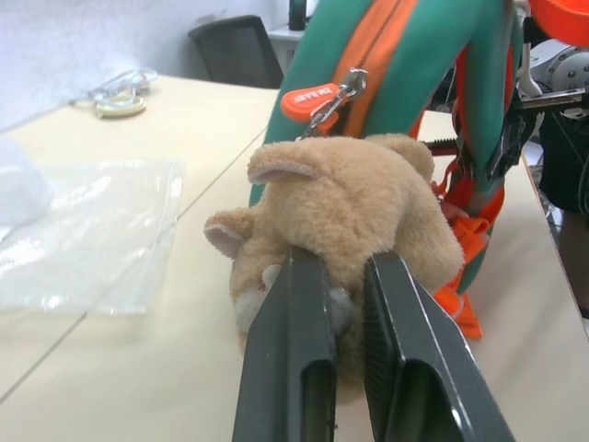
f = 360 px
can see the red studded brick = false
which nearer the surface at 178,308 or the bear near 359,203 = the bear near 359,203
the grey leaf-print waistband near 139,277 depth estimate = not in frame
